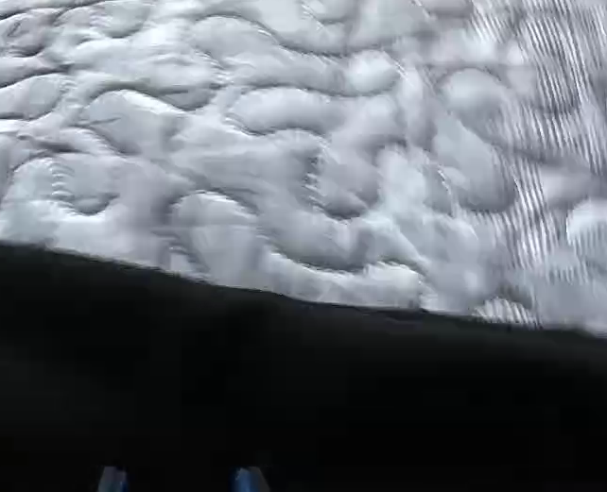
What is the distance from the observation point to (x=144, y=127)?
160 mm

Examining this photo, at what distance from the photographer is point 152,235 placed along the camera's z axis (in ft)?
0.476

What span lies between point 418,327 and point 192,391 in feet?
0.154

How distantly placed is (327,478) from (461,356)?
0.036 m

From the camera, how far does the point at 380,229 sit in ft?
0.466

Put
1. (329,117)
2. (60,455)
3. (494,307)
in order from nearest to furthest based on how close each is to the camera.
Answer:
1. (60,455)
2. (494,307)
3. (329,117)

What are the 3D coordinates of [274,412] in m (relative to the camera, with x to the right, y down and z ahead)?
(-0.005, 0.032, 0.110)

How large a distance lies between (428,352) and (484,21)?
0.378 feet

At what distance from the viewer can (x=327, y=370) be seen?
112 mm

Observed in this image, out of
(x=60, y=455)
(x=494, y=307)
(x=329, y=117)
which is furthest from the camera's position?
(x=329, y=117)

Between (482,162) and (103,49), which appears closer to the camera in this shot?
(482,162)

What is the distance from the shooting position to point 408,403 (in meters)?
0.109

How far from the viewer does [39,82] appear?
0.173 metres

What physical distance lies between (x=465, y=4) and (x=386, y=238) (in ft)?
0.300

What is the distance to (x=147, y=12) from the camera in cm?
18.2

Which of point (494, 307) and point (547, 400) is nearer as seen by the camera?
point (547, 400)

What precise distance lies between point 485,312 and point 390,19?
0.314 ft

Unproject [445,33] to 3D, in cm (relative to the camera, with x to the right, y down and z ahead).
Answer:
(4.6, -6.6, 16.9)

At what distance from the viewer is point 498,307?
0.433 ft

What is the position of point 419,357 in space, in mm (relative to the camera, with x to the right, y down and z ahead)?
(23, 21, 111)

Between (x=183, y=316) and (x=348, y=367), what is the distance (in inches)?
1.38

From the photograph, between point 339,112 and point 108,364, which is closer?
point 108,364

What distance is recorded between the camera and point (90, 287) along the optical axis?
12.0 cm
